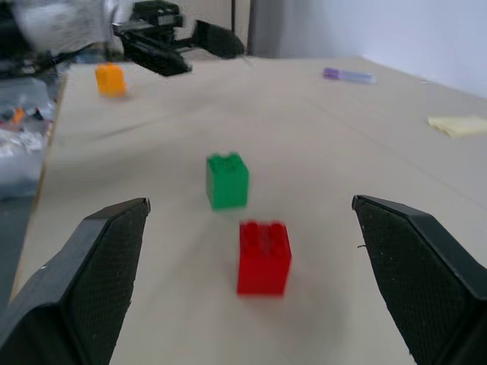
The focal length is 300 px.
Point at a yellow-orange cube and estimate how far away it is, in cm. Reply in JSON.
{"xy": [110, 79], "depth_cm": 47.6}
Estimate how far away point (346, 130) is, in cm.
43.1
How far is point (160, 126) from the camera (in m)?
0.400
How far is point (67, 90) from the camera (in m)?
0.496
